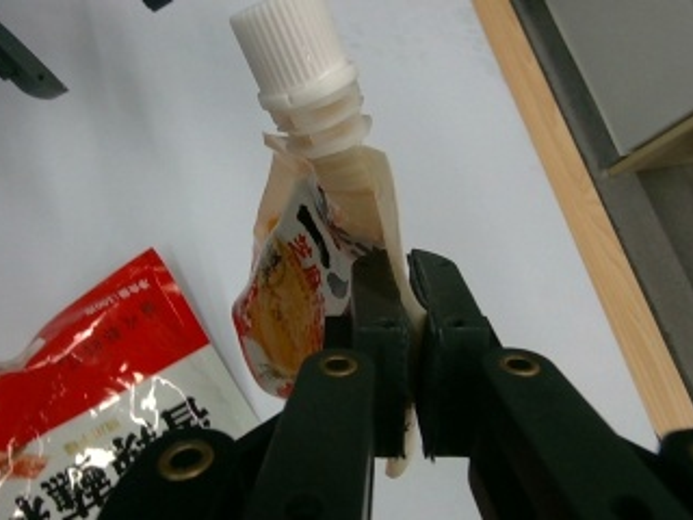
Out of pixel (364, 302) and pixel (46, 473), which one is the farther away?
The farther one is pixel (46, 473).
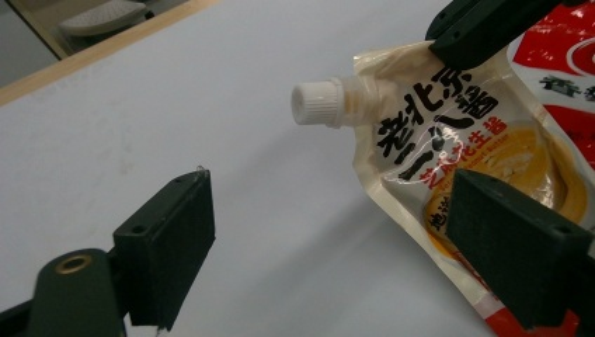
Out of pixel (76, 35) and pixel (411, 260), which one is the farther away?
The farther one is pixel (76, 35).
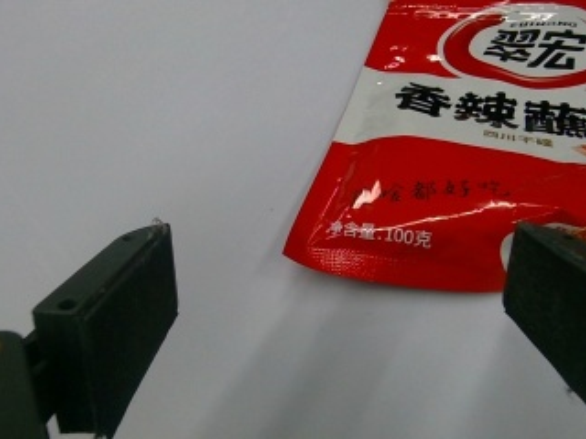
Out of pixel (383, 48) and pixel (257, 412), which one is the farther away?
The farther one is pixel (383, 48).
